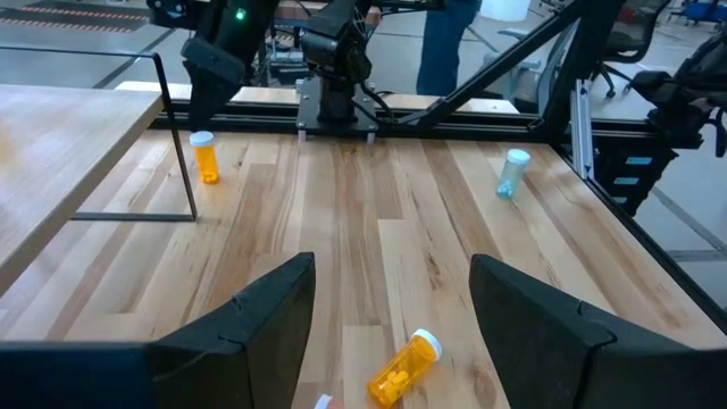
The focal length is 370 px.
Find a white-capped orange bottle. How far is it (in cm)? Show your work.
Position in the image: (420, 353)
Endpoints: (394, 358), (416, 380)
Size in the image = √((416 − 394)² + (380 − 358)²) = 31 px
Physical size ≈ 2.4 cm
Depth = focal length × physical size ÷ size in the image = 370 × 2.4 ÷ 31 = 28.6 cm
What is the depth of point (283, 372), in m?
0.076
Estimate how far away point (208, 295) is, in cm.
33.5
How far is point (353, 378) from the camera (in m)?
0.286
